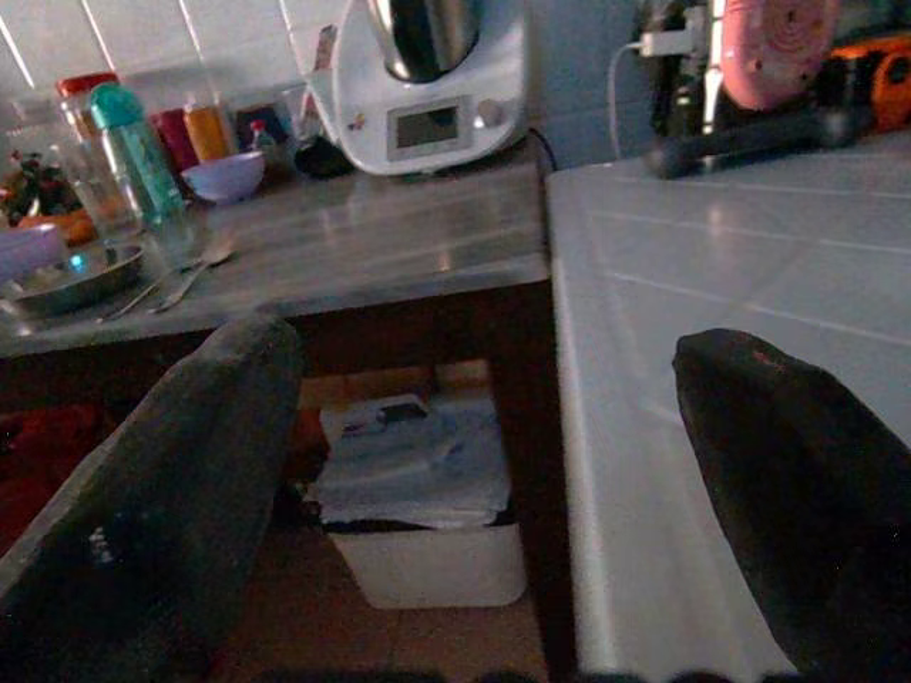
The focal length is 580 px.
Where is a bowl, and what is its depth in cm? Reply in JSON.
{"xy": [222, 181], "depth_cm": 95.9}
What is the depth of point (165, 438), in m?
0.064
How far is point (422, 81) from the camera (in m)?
0.819
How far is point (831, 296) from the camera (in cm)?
30.2
